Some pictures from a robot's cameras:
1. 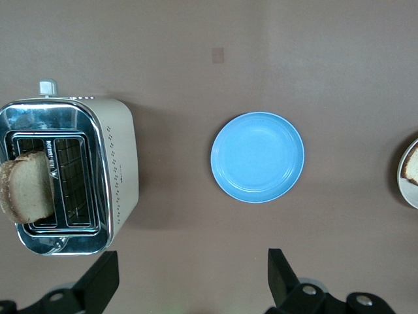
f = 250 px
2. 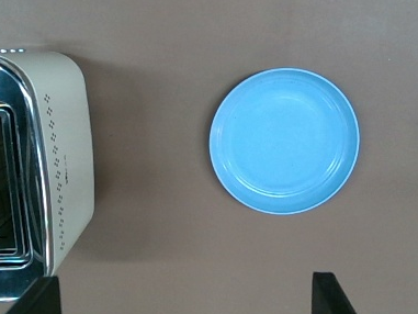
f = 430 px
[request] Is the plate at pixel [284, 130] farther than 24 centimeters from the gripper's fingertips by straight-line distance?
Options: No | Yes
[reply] Yes
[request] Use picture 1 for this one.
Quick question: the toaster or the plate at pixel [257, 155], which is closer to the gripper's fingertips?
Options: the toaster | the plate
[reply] the toaster
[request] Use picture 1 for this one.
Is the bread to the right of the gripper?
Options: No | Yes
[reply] No
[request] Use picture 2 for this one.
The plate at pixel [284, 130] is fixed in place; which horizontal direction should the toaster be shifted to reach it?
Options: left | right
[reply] right
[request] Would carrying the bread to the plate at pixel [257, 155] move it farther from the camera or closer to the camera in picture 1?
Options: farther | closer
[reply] farther
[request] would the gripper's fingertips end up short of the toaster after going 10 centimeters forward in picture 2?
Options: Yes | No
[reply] Yes
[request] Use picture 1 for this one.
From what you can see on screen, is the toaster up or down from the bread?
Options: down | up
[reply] up
